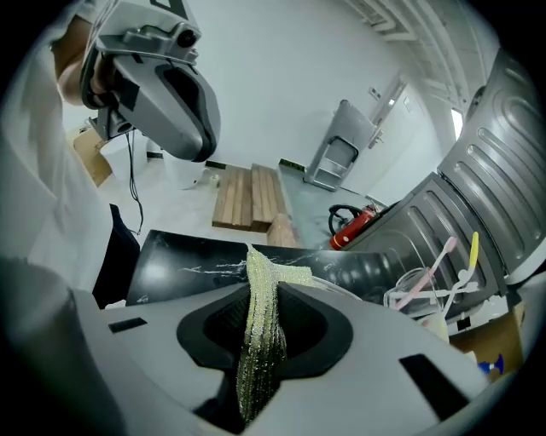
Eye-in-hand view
Point [161, 261] lies at roughly 0.11 m from the camera.
Relative to the camera, point [316, 243] sits at a depth of 1.09 m.
Point [229, 189] has a depth from the camera of 1.38 m.
Along the camera's viewing axis, point [321, 163] is 1.51 m out.
Point [321, 163] lies at a distance from point [161, 261] of about 1.76 m.
The depth of point [241, 194] is 1.39 m.
